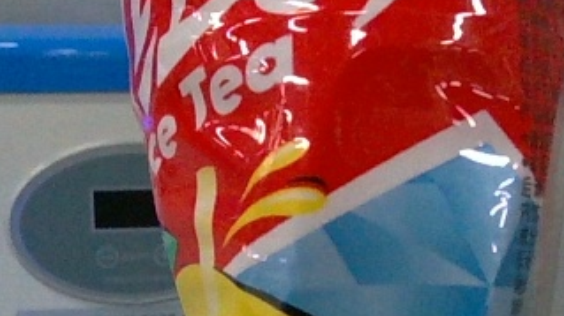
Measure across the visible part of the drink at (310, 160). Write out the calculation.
Real span ≈ 4.2 cm
Edge pixels: (149, 160), (548, 160)
Span in the image = 548 - 149 = 399 px
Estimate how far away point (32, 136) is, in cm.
26.2
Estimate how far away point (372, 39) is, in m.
0.067
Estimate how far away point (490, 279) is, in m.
0.066
